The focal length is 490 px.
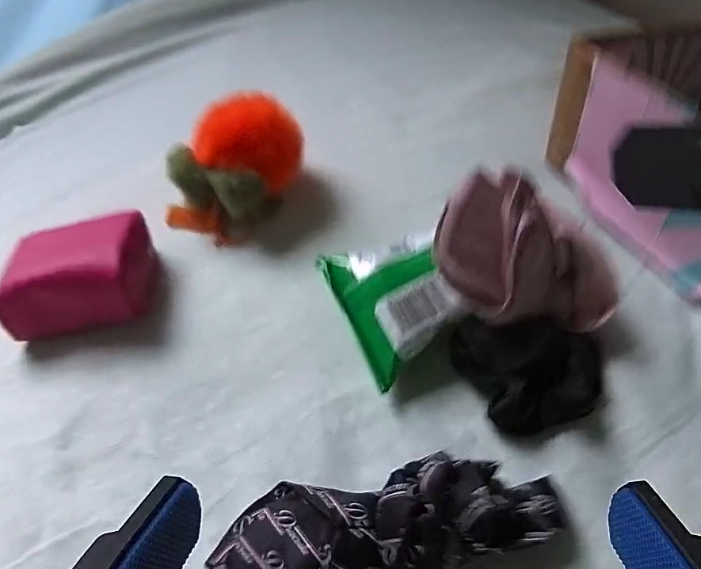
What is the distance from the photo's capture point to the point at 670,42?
0.29 meters

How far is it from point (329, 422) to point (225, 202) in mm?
153

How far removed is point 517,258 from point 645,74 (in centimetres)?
23.4

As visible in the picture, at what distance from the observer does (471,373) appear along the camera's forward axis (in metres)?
0.22

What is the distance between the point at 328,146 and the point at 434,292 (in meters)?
0.19

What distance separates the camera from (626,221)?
10.68 inches

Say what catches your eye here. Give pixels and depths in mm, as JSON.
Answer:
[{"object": "pale green bed sheet", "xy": [11, 478], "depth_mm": 200}, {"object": "dark patterned cloth", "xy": [383, 553], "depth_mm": 150}]

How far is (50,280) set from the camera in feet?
0.80

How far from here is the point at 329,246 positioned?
298mm

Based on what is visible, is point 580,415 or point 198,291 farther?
point 198,291

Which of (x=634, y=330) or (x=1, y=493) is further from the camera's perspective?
(x=634, y=330)

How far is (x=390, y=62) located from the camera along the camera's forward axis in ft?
1.59

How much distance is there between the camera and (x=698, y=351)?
0.767 ft

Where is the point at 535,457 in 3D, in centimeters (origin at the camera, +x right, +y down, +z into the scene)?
(8.4, 7.8, 20.1)

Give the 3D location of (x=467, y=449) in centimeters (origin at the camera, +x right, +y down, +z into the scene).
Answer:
(5.3, 7.4, 20.7)

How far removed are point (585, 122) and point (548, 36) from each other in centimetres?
37.1

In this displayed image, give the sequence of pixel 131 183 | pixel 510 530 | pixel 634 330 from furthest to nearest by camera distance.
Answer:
pixel 131 183 → pixel 634 330 → pixel 510 530

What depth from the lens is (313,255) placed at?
0.29 metres
